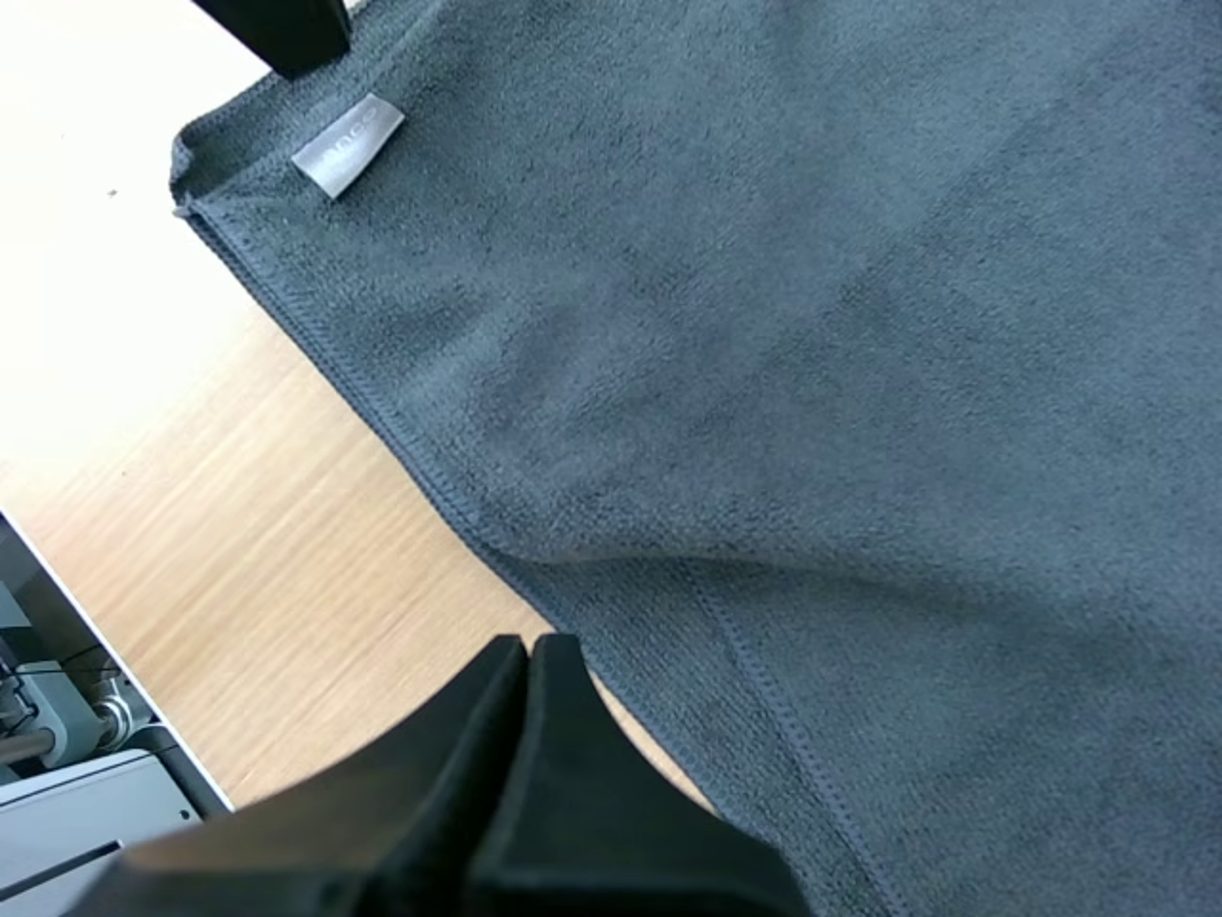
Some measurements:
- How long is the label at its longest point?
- 0.033 m.
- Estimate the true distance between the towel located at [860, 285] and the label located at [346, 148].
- 0.157 m.
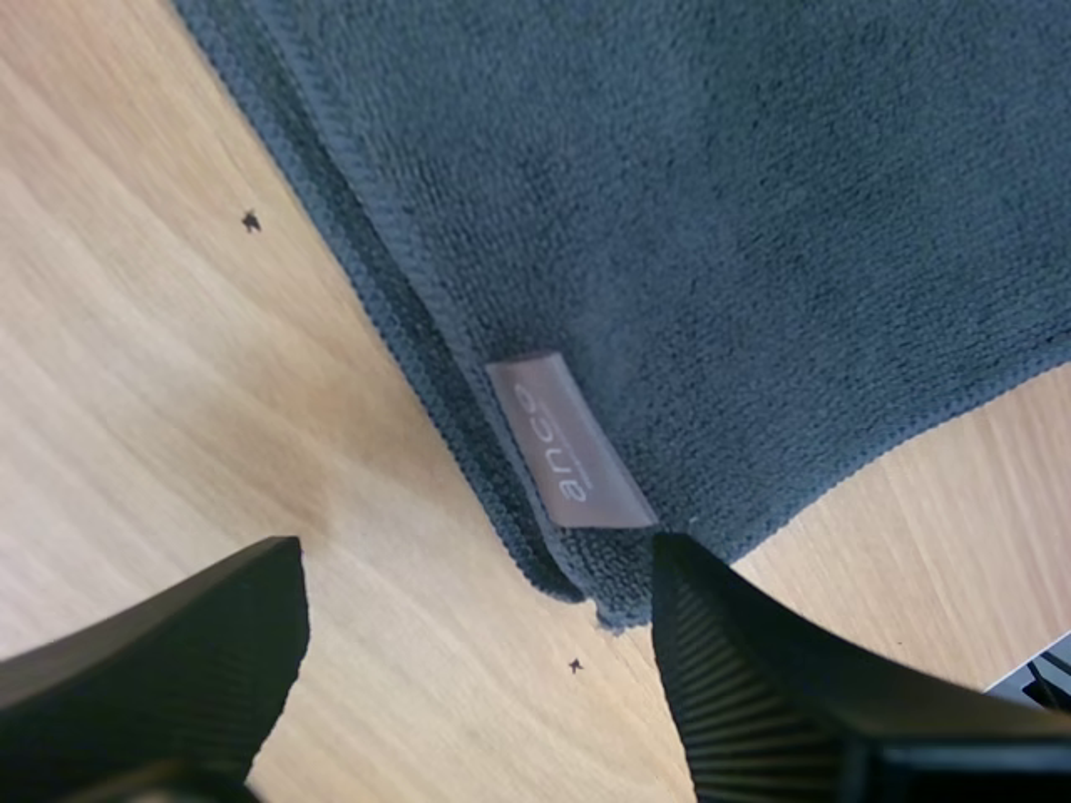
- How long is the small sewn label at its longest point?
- 0.041 m.
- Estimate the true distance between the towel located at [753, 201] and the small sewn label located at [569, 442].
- 0.062 m.
